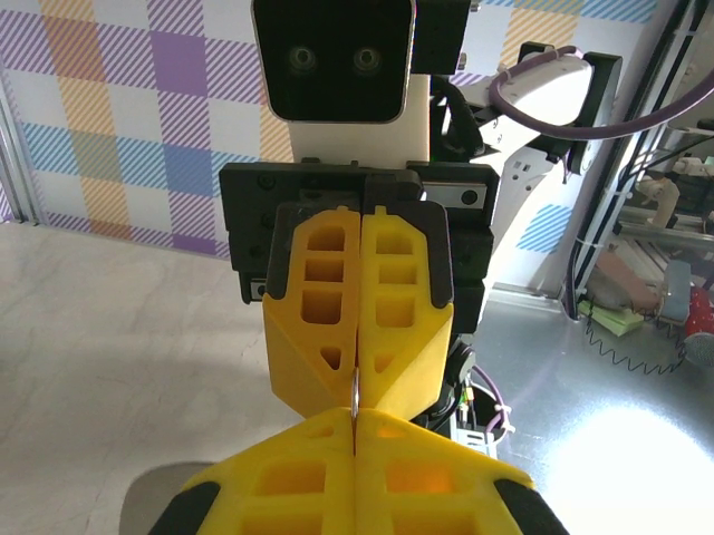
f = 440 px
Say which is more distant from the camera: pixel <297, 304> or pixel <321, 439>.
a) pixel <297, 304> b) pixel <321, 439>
a
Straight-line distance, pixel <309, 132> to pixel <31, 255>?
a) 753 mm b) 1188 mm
a
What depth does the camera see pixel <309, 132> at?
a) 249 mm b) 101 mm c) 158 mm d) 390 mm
c
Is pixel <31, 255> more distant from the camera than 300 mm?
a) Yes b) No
a
